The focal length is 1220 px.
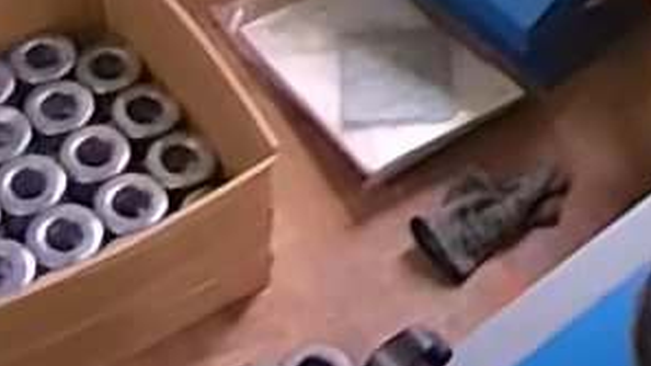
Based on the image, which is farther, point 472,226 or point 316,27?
point 316,27

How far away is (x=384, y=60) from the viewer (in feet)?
3.878

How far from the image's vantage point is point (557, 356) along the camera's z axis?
815 mm

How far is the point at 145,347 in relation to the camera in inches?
39.23

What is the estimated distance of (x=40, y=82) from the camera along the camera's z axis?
1095 millimetres

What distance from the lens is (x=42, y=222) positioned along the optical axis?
1.002 metres

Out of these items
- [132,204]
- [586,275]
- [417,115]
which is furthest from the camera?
[417,115]

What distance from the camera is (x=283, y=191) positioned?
3.726 feet

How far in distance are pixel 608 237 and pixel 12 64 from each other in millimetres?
569

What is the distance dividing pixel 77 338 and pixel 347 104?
365 mm

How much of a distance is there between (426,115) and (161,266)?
325mm

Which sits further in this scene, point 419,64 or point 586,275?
point 419,64

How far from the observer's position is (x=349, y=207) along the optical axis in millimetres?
1129

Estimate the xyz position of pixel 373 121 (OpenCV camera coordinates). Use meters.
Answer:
(0.044, -0.057, 1.132)

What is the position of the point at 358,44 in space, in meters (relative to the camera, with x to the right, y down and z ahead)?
(0.032, -0.136, 1.197)

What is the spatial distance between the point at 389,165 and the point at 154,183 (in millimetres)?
217

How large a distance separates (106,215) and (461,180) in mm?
332

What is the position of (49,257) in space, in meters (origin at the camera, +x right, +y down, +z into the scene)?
(-0.226, 0.061, 0.989)

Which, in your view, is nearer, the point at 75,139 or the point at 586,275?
the point at 586,275

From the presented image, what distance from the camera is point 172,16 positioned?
1100 millimetres

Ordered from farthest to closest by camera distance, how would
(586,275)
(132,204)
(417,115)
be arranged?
(417,115) > (132,204) > (586,275)

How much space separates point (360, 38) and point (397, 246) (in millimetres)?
227

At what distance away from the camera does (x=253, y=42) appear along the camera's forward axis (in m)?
1.225
